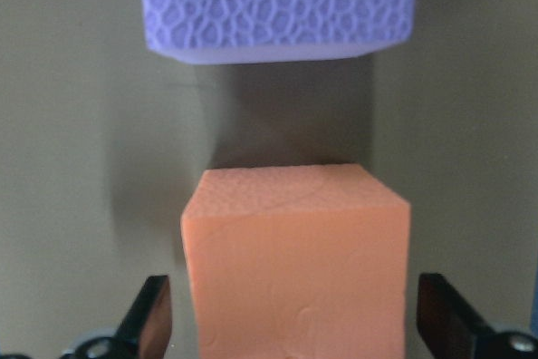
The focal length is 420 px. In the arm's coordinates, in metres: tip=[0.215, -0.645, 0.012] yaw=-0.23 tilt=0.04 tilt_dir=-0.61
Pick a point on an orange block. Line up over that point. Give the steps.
Orange block: pixel (295, 248)
Going straight down, the gripper lands at: (294, 284)
Gap right in the picture ≈ -0.005 m
Gap up in the picture ≈ 0.033 m
Picture right, in the arm's axes = (cos(yaw), sin(yaw)) = (cos(-0.23), sin(-0.23)) = (0.974, -0.228)
Picture up, in the arm's axes = (-sin(yaw), cos(yaw)) = (0.228, 0.974)
Move = gap right × picture right + gap up × picture up = -0.005 × (0.974, -0.228) + 0.033 × (0.228, 0.974) = (0.003, 0.033) m
Goal = tip + move = (0.215, -0.645) + (0.003, 0.033) = (0.218, -0.612) m
Length of the move = √(0.003² + 0.033²) = 0.033 m
Lined up to begin with (within 0.02 m)? 0.033 ≥ 0.02, so no
